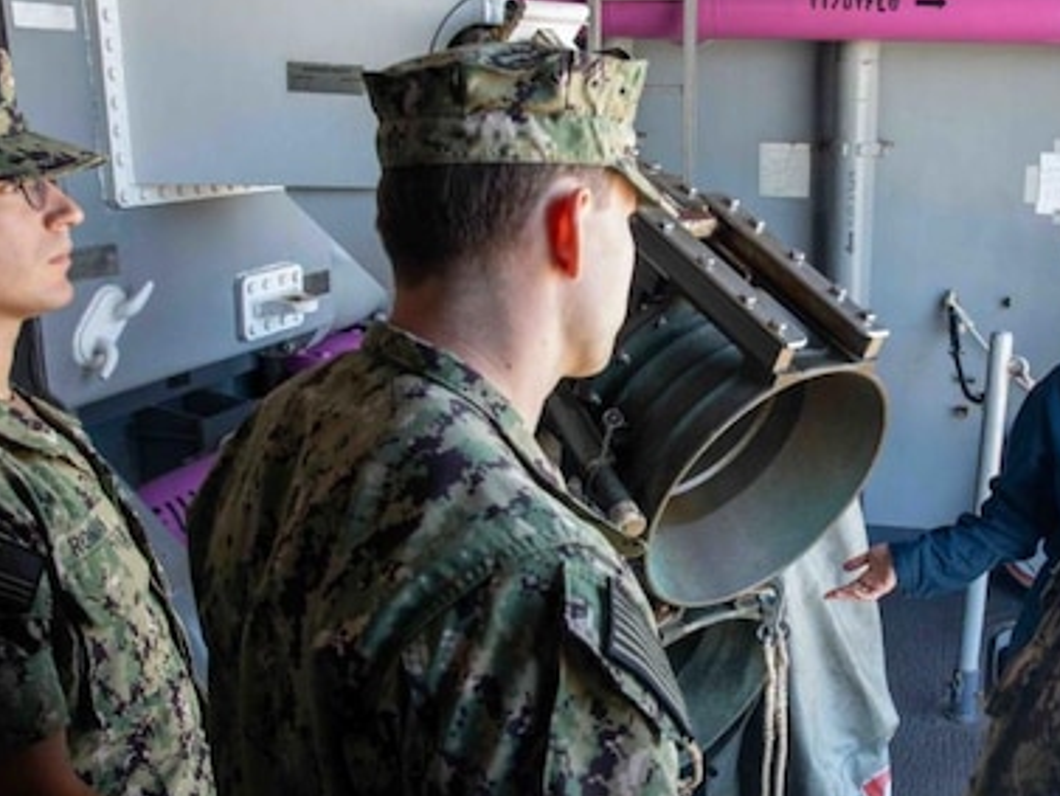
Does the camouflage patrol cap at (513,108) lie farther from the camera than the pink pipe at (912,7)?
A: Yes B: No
B: No
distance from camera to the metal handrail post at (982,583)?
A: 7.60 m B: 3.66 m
B: 3.66 m
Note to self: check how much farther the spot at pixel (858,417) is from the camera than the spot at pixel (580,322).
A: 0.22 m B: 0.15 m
A: 0.22 m
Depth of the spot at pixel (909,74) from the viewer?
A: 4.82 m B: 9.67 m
A: 4.82 m
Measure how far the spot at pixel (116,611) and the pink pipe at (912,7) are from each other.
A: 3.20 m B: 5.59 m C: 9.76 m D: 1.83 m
A: 3.20 m
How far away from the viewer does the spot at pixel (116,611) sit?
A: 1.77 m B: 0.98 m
A: 1.77 m
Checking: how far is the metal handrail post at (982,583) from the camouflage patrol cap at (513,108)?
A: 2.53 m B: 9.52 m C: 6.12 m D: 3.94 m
A: 2.53 m
